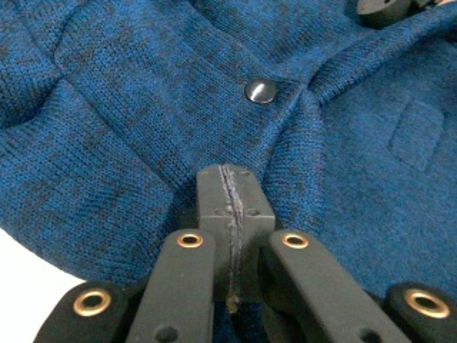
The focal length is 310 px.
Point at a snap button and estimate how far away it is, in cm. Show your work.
Pixel: (260, 90)
Edges: (246, 91), (276, 91)
Apparent size = 276 − 246 = 30 px
Physical size ≈ 1.2 cm
Depth = focal length × physical size / apparent size = 310 × 1.2 / 30 = 12.4 cm
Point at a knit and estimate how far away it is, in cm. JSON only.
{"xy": [107, 107], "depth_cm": 12.1}
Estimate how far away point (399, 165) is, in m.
0.13
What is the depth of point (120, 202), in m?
0.11
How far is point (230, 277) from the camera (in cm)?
7.8
